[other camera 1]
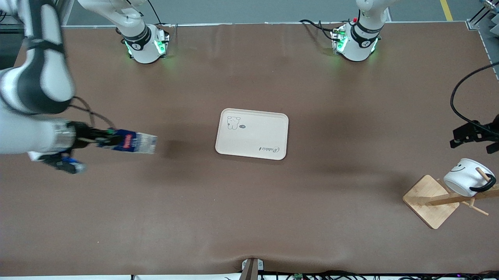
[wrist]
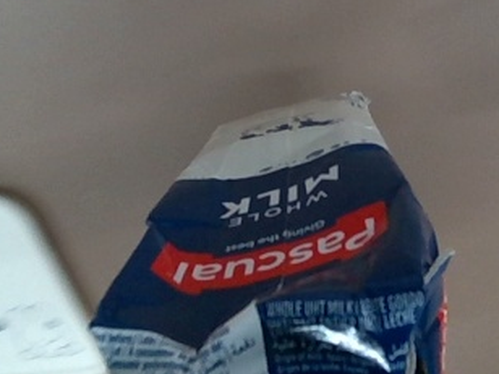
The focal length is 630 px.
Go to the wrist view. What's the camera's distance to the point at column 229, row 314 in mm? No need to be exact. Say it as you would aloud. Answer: One hundred twenty millimetres.
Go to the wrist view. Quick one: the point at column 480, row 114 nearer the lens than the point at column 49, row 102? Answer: Yep.
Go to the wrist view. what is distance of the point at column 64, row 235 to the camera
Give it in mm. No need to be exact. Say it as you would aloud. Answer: Five hundred forty-six millimetres.
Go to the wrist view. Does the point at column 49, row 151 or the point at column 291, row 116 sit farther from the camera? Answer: The point at column 49, row 151.
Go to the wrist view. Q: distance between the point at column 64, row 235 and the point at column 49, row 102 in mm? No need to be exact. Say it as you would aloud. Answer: One hundred twenty-two millimetres.
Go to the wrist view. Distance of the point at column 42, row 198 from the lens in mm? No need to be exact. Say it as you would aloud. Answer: Five hundred twenty-nine millimetres.
